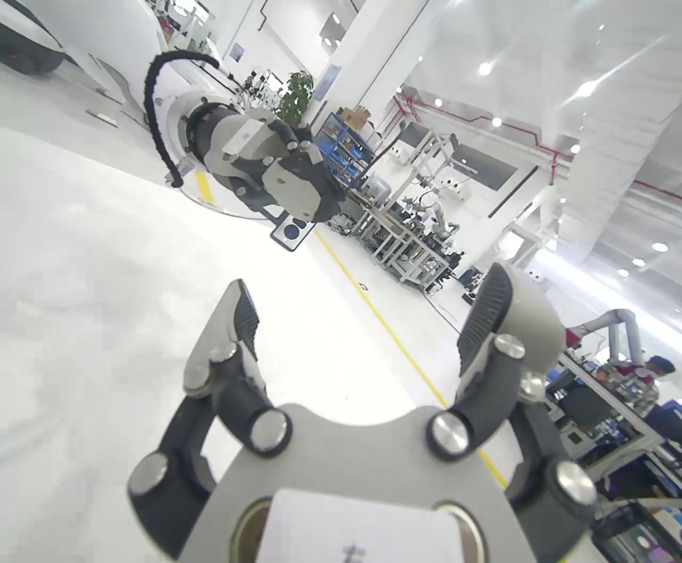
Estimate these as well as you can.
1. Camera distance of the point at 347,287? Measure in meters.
Approximately 2.52 meters
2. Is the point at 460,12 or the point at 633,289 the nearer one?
The point at 460,12
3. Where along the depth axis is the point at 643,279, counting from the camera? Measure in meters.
Approximately 5.53 meters
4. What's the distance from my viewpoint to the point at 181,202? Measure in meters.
Approximately 0.50 meters
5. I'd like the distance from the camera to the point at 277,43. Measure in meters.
Approximately 5.52 meters
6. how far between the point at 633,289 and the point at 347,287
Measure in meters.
Approximately 7.35 meters
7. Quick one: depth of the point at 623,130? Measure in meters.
Approximately 4.03 meters
